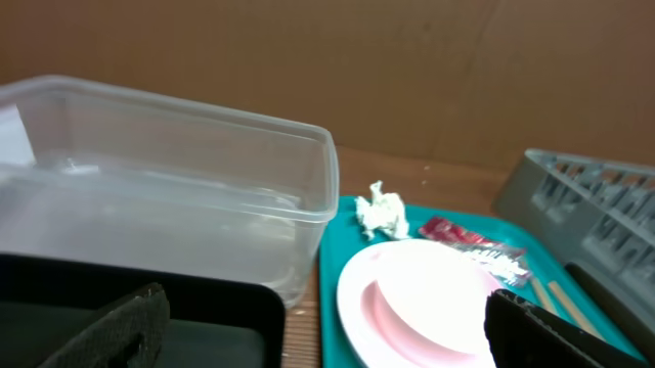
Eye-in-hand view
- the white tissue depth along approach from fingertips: 27.7 centimetres
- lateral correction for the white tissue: Right 6.4 centimetres
